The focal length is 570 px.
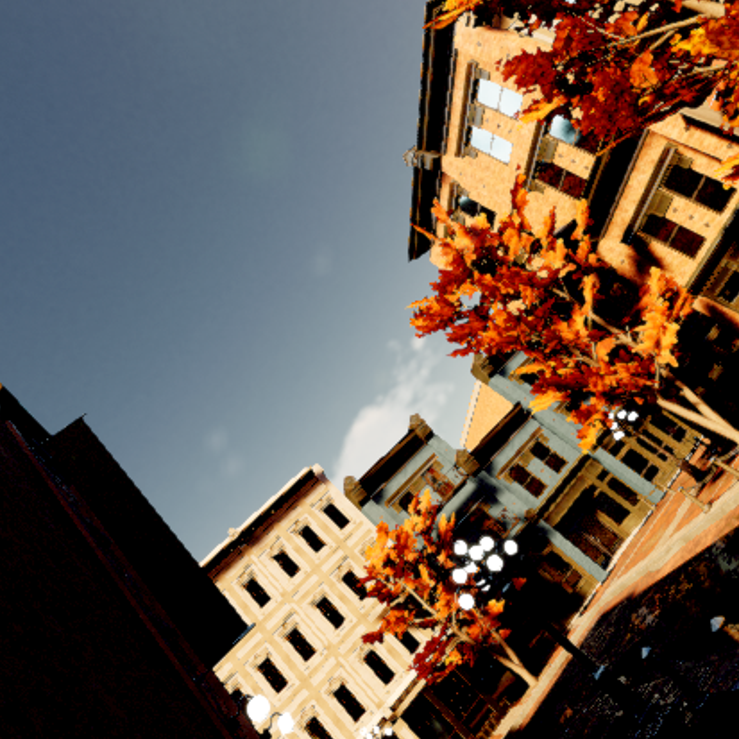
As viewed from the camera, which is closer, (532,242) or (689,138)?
(689,138)

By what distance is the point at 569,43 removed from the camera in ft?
29.0

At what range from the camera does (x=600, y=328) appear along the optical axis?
19.1 meters

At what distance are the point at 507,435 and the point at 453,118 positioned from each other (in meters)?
16.8

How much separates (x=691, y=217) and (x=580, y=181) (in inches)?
145

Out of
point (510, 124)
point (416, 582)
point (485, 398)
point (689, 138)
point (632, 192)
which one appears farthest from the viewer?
point (485, 398)

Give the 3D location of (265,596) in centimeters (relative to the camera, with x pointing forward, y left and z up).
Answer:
(2691, 480, -1030)

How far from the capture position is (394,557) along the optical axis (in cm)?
2558

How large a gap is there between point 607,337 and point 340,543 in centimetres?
1689

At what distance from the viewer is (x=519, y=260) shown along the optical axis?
23.0 meters

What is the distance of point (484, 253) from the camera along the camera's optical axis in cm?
1804

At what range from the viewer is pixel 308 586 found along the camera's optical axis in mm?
27041

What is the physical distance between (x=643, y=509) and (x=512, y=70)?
2499cm

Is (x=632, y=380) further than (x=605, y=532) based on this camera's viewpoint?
No

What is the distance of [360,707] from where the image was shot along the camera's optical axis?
80.6 feet

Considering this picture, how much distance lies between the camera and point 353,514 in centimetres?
2900

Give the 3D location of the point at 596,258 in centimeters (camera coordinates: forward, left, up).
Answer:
(2036, -806, 401)

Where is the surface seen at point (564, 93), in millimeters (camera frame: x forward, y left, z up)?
(10509, -3652, 5202)

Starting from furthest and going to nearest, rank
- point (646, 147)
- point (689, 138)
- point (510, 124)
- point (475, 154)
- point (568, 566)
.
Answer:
point (568, 566)
point (475, 154)
point (510, 124)
point (646, 147)
point (689, 138)

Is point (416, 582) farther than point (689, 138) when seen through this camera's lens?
Yes

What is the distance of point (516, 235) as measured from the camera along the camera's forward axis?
17.2 meters

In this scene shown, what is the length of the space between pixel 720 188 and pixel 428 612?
20398mm

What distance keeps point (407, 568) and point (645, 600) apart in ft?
42.3
